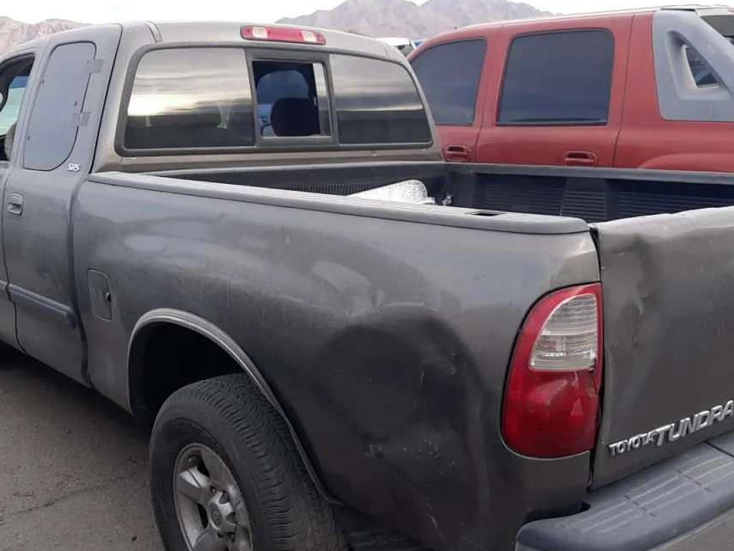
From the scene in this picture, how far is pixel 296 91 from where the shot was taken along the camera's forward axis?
13.5 ft

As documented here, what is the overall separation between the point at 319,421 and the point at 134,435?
2.31 metres

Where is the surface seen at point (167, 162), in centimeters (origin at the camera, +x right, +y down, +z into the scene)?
(-78, -44, 354)

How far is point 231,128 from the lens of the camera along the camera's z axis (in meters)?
3.78

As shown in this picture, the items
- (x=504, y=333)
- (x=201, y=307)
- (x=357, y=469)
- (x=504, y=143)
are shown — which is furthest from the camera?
(x=504, y=143)

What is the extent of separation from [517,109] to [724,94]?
139 centimetres

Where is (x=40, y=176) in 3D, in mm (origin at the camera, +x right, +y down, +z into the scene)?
(-1303, -393, 3618)

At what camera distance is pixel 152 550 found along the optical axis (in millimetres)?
3236

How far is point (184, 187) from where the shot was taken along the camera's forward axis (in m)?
2.77

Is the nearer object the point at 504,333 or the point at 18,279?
the point at 504,333

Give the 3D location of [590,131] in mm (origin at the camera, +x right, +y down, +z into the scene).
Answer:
(1349, -863, 5284)

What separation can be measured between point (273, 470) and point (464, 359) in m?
0.77

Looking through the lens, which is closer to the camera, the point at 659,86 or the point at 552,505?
the point at 552,505

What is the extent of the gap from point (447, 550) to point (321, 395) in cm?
49

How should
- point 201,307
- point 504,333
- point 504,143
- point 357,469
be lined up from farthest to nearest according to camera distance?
point 504,143
point 201,307
point 357,469
point 504,333

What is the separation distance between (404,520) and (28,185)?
7.69 ft

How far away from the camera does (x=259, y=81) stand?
394 centimetres

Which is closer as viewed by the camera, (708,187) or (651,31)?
(708,187)

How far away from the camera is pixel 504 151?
5730 millimetres

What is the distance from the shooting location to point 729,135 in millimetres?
4702

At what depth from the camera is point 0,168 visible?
13.1 feet

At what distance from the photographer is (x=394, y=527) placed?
221 cm

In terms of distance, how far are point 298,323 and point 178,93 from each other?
1.71m
